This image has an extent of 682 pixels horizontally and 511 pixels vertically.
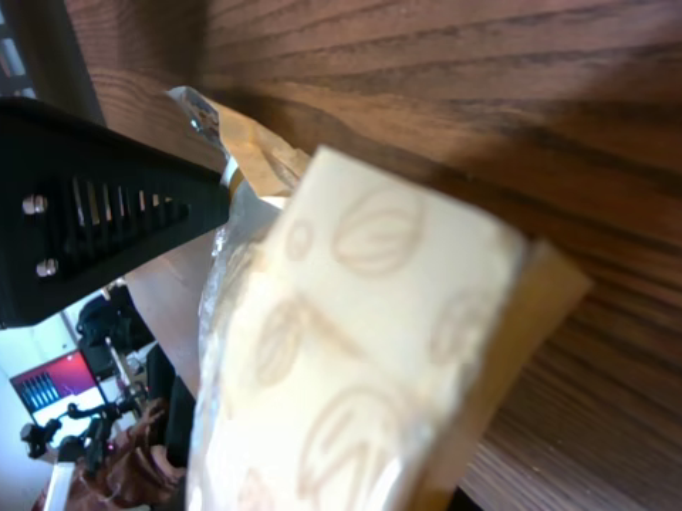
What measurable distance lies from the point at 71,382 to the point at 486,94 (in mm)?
3056

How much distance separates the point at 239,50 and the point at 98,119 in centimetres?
30.4

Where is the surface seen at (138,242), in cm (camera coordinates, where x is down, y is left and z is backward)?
(-0.5, 7.2, -16.3)

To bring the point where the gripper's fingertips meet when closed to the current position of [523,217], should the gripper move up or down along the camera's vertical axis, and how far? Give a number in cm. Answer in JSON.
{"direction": "up", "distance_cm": 4.2}

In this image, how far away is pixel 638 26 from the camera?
0.212 feet

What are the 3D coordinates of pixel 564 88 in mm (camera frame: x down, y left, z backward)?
(-28, -37, -76)

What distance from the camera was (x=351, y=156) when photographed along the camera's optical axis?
0.130 metres

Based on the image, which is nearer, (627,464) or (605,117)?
(605,117)

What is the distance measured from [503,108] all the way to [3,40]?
40.6 centimetres

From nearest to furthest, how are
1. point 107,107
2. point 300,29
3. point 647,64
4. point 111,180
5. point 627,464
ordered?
point 647,64
point 627,464
point 300,29
point 111,180
point 107,107

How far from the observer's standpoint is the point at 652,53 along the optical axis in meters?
0.064

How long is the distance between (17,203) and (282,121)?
0.277 feet

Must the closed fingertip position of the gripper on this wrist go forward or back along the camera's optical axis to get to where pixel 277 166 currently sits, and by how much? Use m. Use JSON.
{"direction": "forward", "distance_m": 0.039}

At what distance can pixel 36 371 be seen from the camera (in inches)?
101.30

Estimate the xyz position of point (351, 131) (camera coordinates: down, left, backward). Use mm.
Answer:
(-34, -3, -126)

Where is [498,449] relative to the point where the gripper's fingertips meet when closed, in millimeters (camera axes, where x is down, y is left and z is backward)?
(17, -43, -28)

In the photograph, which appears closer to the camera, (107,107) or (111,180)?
(111,180)

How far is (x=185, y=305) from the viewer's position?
410 mm

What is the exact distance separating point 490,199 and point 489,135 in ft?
0.043

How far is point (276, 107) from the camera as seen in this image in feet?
0.501

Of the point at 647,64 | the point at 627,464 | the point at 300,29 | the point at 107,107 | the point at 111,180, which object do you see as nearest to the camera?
the point at 647,64

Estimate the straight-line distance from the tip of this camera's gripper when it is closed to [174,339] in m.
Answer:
0.500

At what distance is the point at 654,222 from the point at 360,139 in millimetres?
73

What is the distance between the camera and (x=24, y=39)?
0.352 metres

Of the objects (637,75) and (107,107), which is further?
(107,107)

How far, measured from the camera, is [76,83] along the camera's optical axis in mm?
385

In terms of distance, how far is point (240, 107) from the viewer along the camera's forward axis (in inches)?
6.86
